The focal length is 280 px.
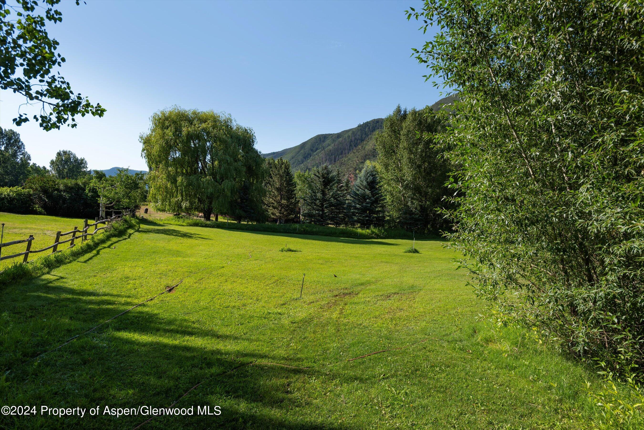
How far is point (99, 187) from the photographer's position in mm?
25172

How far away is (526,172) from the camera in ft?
17.0

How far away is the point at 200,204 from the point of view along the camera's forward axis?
113 ft

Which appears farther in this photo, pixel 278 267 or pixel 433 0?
pixel 278 267

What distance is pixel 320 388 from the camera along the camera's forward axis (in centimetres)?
468

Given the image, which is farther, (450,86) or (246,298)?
(246,298)

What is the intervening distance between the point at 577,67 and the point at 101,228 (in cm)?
2219

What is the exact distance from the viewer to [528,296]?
5488 millimetres

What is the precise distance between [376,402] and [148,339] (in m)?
4.69

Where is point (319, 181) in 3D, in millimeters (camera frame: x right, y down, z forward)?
(-299, -4977, 41469)

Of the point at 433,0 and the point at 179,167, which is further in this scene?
the point at 179,167

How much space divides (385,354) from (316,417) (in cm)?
236

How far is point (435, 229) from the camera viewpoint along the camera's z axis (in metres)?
41.4

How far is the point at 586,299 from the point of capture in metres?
4.61

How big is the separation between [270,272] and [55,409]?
9221 mm

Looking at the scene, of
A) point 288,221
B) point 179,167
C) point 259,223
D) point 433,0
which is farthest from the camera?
point 288,221

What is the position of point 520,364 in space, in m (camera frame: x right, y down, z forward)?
(3.85, 2.90, 5.46)

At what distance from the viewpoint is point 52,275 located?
9.83m

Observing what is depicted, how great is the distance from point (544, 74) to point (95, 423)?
8.36 metres

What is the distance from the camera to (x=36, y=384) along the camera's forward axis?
159 inches

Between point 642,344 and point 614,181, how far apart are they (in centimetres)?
297

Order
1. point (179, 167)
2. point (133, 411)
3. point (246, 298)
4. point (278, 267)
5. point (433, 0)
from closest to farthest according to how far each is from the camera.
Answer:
point (133, 411) → point (433, 0) → point (246, 298) → point (278, 267) → point (179, 167)

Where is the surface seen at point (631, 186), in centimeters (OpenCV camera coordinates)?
(380, -35, 345)
